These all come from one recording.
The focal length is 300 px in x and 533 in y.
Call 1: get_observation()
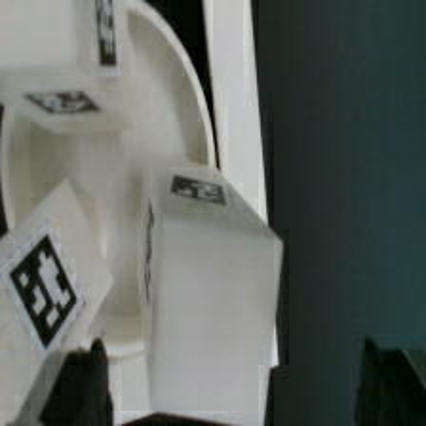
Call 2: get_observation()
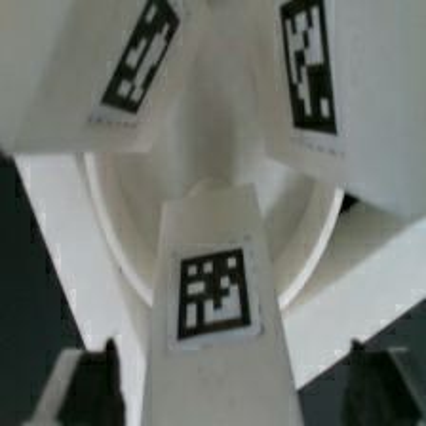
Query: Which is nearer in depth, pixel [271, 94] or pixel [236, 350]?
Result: pixel [236, 350]
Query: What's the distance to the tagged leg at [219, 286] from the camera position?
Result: 8.7 cm
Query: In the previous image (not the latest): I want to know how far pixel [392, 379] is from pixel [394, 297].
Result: 14.6 cm
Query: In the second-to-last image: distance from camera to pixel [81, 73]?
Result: 8.4 cm
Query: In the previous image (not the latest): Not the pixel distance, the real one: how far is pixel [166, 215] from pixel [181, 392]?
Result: 3.0 cm
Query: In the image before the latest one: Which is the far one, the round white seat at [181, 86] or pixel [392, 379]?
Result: the round white seat at [181, 86]
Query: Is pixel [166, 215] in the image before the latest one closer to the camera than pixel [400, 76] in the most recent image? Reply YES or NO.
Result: NO
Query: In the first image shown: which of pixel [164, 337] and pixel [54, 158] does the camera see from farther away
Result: pixel [54, 158]
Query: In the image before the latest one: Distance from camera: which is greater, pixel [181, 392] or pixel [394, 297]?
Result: pixel [394, 297]
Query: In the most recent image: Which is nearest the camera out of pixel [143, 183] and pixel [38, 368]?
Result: pixel [143, 183]
